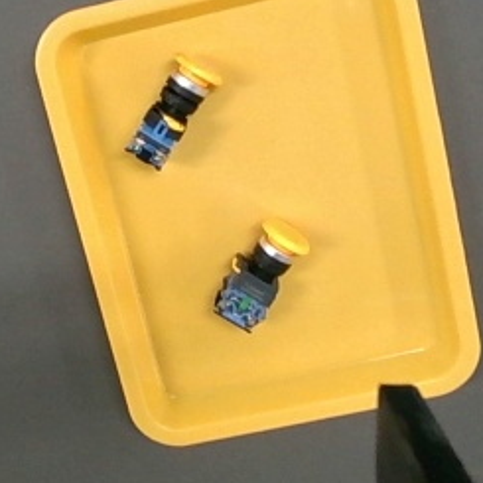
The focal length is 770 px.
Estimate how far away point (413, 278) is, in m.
0.57
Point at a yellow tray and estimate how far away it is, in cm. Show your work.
Position in the image: (316, 135)
Endpoints: (83, 240), (447, 157)
Apparent size = sqrt((447 - 83)^2 + (240 - 157)^2) = 373 px
Real size: about 26.4 cm
Depth = focal length * real size / apparent size = 770 * 26.4 / 373 = 54.5 cm
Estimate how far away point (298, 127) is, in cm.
55.8
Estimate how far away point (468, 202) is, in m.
0.56
